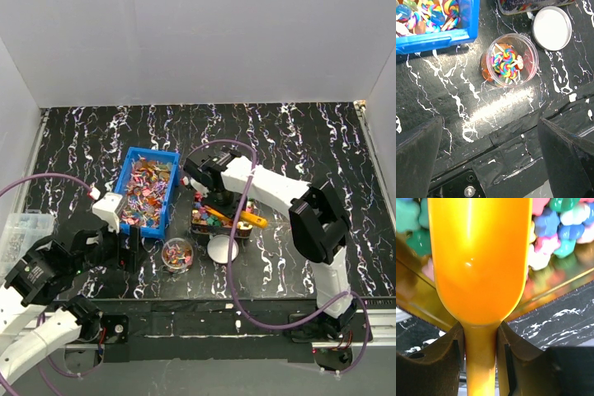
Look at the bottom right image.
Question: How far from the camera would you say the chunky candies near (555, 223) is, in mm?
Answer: 141

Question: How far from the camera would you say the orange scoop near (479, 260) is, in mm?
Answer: 130

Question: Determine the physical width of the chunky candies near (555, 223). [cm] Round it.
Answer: 2

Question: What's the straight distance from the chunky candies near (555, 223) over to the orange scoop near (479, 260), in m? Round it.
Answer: 0.07

